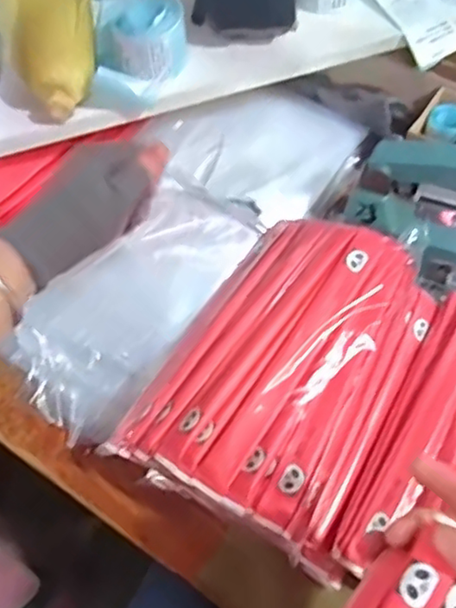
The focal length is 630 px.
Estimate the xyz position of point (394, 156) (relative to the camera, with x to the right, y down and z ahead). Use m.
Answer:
(0.137, -0.121, 0.503)

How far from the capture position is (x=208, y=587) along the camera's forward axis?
467 millimetres

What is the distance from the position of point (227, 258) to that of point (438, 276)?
0.190 m

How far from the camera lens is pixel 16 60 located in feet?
1.780

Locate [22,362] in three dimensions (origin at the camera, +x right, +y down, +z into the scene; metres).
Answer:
(-0.178, 0.051, 0.560)

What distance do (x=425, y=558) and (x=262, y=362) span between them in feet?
0.637

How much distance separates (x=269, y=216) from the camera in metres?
0.568

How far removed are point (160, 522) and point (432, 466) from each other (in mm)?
236

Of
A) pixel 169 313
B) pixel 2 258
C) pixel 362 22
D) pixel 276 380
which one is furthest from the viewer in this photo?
pixel 362 22

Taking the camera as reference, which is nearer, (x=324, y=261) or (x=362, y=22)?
(x=324, y=261)

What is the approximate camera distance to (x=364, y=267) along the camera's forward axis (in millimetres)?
482

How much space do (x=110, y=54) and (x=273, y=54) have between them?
14.8 cm

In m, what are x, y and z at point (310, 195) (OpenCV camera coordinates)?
(0.078, -0.102, 0.581)

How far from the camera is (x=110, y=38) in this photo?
1.762 ft

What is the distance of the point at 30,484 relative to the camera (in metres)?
0.905

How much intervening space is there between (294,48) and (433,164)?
0.184 m

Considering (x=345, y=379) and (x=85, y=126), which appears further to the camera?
(x=85, y=126)

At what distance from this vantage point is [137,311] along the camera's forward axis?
0.538m

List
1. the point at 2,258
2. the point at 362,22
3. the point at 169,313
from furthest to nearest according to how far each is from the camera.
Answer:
the point at 362,22 → the point at 169,313 → the point at 2,258

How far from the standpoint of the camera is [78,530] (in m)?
0.880

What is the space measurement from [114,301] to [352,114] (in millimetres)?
307

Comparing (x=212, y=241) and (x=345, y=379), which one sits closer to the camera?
(x=345, y=379)

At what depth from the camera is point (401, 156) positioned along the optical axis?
50.2 centimetres
